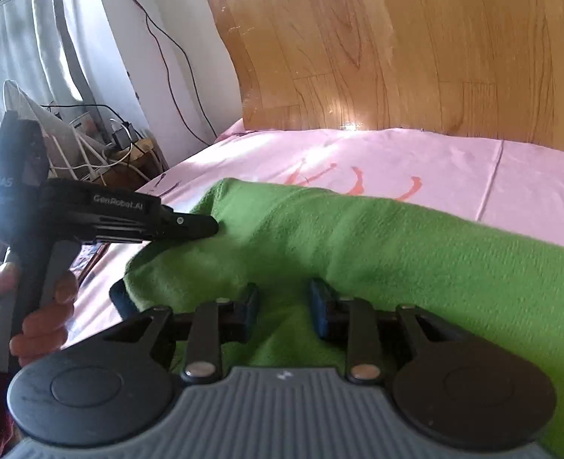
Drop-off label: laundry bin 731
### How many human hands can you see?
One hand is visible, at the left edge.

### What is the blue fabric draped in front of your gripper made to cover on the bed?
The large fabric in front of the gripper is green, not blue, and it's lying on a pink sheet.

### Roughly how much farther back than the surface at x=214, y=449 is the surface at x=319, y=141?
Approximately 43.7 centimetres

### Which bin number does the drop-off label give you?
The label gives laundry bin 731.

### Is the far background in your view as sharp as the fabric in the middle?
No, it's slightly blurrier

